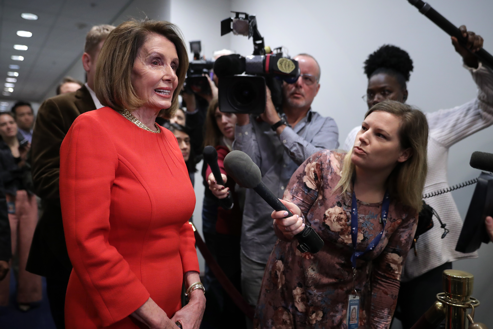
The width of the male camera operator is 0.41 meters.
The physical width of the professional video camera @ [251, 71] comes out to 0.31 meters.
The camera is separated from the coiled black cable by 1.70 meters.
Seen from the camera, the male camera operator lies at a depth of 1.87 meters.
